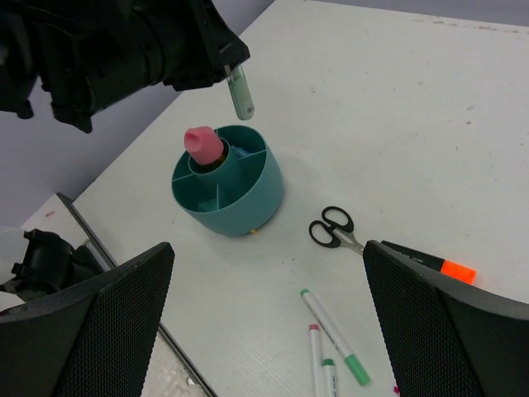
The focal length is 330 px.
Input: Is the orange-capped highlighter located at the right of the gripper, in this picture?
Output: yes
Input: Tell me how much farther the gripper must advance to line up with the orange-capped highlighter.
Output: Around 8.4 cm forward.
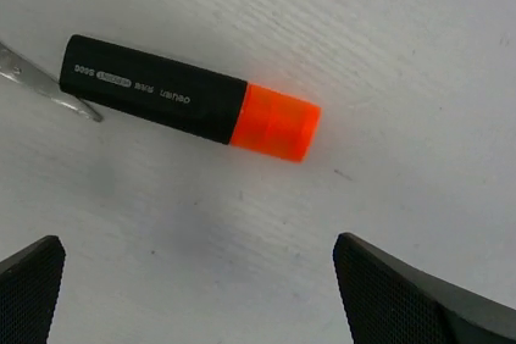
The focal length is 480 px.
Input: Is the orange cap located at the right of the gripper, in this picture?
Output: yes
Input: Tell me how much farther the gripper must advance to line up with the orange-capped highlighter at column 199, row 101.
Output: Around 6.2 cm forward.
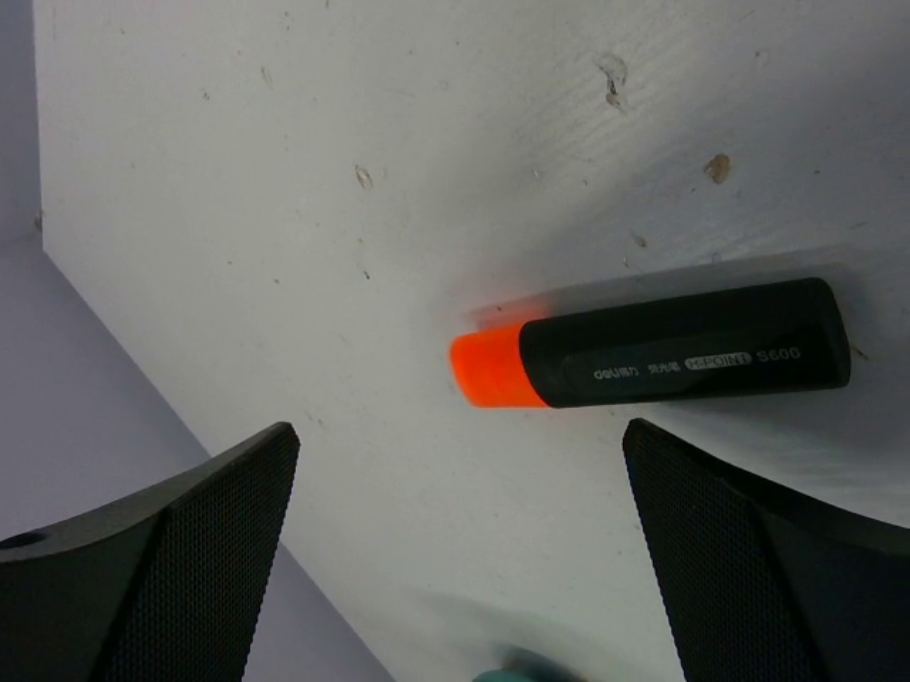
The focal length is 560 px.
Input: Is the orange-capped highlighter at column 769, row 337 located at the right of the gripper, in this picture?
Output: yes
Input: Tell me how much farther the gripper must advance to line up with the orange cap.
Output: Around 2.0 cm forward.
